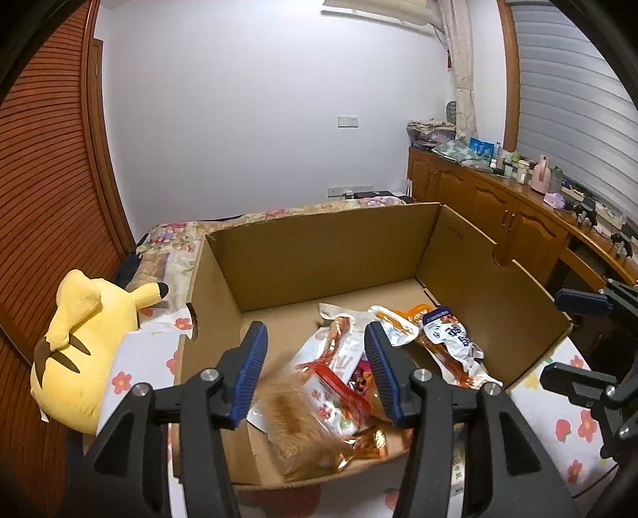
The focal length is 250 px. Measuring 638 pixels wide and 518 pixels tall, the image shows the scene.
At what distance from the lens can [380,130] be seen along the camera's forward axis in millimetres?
1778

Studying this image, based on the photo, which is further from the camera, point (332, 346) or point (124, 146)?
point (124, 146)

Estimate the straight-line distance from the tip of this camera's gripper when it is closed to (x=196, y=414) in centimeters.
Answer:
8.4

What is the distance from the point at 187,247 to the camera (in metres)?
0.97

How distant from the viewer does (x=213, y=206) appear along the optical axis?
183.5cm

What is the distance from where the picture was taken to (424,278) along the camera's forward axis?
33.9 centimetres

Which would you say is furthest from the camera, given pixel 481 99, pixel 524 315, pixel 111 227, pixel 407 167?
pixel 407 167

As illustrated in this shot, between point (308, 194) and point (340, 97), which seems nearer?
point (340, 97)

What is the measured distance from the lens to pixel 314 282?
31.4cm

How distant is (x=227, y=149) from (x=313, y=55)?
3.200 ft

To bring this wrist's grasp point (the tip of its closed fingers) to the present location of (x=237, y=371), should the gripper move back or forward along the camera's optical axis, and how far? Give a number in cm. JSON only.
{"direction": "back", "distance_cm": 5.3}

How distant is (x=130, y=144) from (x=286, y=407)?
211.2 cm

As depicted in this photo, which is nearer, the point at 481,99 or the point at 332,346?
the point at 332,346

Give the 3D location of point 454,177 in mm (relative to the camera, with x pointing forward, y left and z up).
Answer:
(1463, -976, 619)

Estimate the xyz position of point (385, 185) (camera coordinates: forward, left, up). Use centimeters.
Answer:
(210.2, -62.8, 72.8)

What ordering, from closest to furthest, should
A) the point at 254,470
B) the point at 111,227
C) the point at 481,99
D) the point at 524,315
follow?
the point at 254,470, the point at 524,315, the point at 111,227, the point at 481,99

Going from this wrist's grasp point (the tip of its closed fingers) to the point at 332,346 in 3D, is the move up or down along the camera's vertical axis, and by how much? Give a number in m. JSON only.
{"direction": "down", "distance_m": 0.052}

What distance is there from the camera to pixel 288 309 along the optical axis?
31.9 centimetres

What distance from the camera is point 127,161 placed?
4.545ft

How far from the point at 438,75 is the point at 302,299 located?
94.34 inches

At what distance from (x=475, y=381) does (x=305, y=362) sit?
0.620 feet

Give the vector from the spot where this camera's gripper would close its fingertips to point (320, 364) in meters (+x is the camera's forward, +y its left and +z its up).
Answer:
(0.098, -0.003, -0.064)

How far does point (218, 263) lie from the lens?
26.6 cm

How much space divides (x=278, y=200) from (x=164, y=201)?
0.97m

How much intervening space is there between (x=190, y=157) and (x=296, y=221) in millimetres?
1775

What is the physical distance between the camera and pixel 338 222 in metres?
0.28

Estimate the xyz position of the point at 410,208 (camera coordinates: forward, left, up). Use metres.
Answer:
(0.290, -0.118, 0.071)
